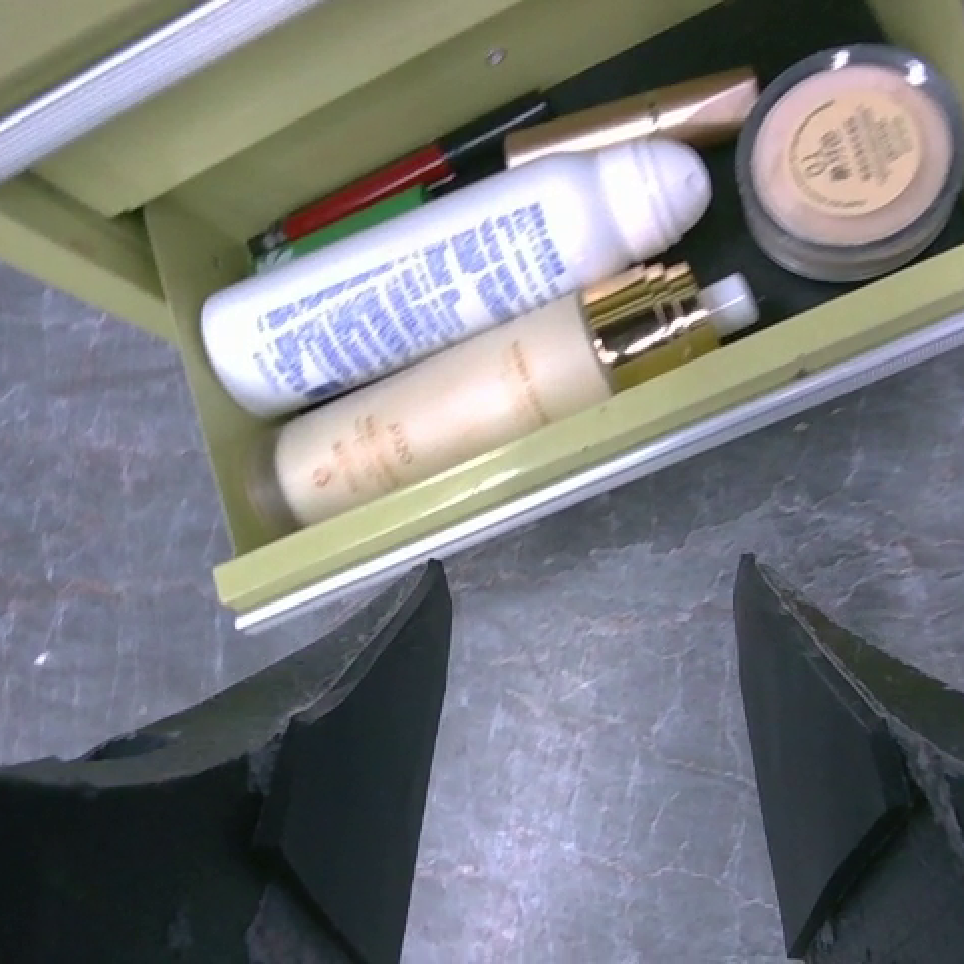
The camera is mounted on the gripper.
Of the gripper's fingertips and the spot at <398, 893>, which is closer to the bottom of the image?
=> the spot at <398, 893>
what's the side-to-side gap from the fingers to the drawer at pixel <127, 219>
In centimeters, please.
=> left by 14.0 cm
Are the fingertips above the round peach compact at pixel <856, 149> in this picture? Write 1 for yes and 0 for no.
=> 0
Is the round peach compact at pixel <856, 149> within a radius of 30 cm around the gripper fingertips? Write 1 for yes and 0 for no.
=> 1
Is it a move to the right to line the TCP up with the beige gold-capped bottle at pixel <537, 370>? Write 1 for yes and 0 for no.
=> 0
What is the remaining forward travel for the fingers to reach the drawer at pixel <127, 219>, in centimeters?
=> 14.3 cm
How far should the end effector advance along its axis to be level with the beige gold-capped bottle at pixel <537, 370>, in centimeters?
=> 9.2 cm
